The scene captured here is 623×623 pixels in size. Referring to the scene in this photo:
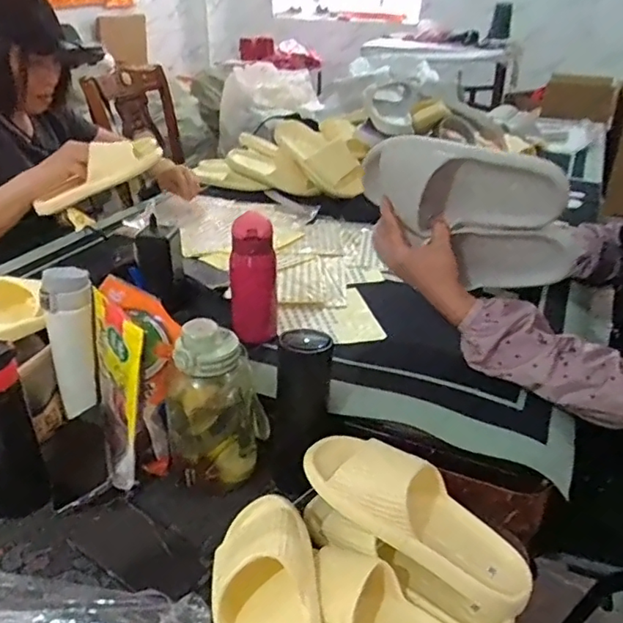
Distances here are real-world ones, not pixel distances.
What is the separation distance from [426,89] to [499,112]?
707mm

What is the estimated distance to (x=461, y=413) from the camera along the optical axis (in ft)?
2.27

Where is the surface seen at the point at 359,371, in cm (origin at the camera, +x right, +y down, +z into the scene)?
(6.2, 7.7, 75.0)

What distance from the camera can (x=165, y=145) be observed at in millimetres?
2493

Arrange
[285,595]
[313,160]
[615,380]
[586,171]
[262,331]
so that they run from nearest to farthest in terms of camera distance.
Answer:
1. [285,595]
2. [615,380]
3. [262,331]
4. [313,160]
5. [586,171]

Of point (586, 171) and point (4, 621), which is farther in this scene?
point (586, 171)

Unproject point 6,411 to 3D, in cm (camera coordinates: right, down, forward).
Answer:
(-33.7, 11.1, 64.0)

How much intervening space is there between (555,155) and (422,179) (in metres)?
1.31

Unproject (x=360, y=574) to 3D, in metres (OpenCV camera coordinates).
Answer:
(0.047, 0.255, 0.561)

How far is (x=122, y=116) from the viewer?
218.4cm

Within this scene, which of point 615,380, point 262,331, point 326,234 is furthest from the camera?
point 326,234

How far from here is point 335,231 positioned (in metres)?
1.24

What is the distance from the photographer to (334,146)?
4.549 feet

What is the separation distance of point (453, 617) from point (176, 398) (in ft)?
1.22

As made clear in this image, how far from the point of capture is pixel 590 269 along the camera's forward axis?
3.273ft

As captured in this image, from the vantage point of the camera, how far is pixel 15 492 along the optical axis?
661 mm

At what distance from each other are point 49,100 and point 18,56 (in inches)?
4.02

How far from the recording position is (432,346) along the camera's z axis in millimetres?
778

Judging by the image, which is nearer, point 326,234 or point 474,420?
point 474,420

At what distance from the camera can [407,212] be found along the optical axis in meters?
0.75

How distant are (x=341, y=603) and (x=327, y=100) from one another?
6.140 feet

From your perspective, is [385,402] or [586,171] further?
[586,171]

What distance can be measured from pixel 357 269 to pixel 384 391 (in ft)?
1.29
